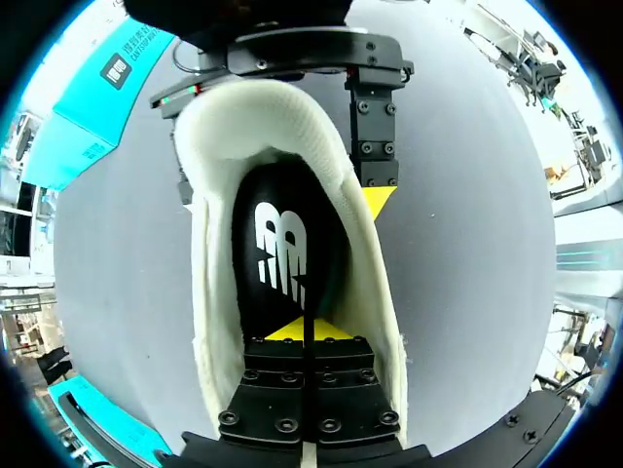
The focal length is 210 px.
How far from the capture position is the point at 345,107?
16.1 cm

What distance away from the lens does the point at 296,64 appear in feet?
0.200

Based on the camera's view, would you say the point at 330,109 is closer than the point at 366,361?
No

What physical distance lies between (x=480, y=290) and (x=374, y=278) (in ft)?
0.536

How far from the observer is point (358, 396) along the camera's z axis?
5.4cm

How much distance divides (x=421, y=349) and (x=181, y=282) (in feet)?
0.729

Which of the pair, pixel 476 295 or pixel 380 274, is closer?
pixel 380 274

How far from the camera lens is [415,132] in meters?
0.158

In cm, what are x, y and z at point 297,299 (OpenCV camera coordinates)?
(-0.7, 3.3, 10.9)

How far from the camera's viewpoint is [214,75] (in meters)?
0.066

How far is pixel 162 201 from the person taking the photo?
0.160 metres

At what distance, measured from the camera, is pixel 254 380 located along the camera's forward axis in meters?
0.064

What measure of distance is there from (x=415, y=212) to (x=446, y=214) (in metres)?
0.034

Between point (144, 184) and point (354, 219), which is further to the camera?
point (144, 184)

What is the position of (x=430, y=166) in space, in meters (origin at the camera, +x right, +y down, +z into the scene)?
(0.109, -0.066, 0.155)

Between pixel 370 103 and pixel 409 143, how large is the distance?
0.103m

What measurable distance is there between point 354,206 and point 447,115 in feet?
0.670

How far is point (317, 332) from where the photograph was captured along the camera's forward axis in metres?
0.095

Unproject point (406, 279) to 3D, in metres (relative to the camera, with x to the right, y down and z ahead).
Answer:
(0.077, 0.032, 0.150)

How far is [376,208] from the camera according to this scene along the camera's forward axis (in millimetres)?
104

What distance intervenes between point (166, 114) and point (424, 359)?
26.0 centimetres
